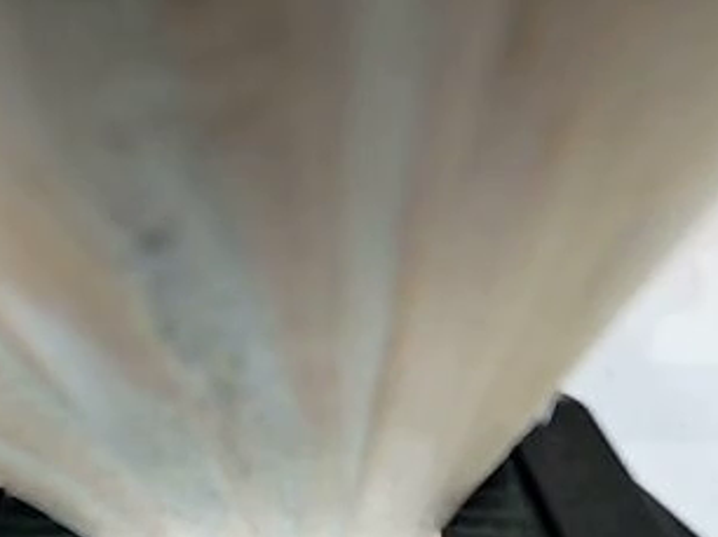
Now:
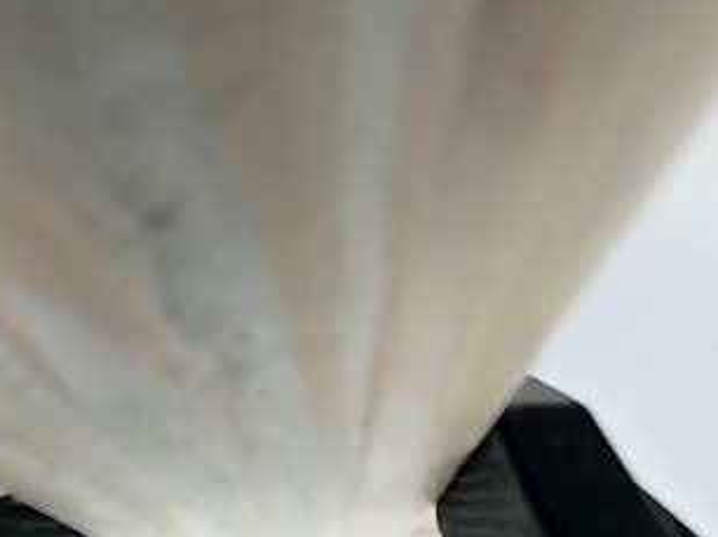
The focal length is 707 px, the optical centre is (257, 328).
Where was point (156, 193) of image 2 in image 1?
moved
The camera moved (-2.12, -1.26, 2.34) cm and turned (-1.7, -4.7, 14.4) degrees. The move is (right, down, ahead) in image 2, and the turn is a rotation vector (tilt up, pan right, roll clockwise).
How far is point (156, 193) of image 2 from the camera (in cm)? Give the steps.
Same point in image 1: it moved, so can't triangulate
Estimated depth ≈ 4.7 cm
